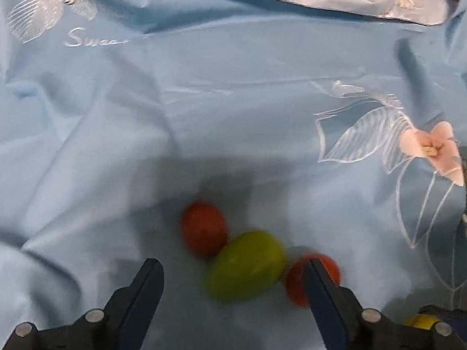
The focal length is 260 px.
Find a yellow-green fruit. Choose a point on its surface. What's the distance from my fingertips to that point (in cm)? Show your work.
Where the fingertips would meet: pixel (236, 265), depth ≈ 13.1 cm
Yellow-green fruit: pixel (251, 262), depth ≈ 12.3 cm
Ahead = object depth − fingertip depth = 12.3 − 13.1 = -0.8 cm
Right of the fingertips ≈ 0.7 cm
Down from the fingertips ≈ -0.4 cm
Straight-line distance = √(ahead² + right² + down²) = √((-0.8)² + 0.7² + (-0.4)²) = 1.1 cm
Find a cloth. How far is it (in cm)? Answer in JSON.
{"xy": [124, 95], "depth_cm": 17.7}
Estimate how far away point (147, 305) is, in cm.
9.2
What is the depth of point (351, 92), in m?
0.240
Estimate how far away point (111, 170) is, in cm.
14.2
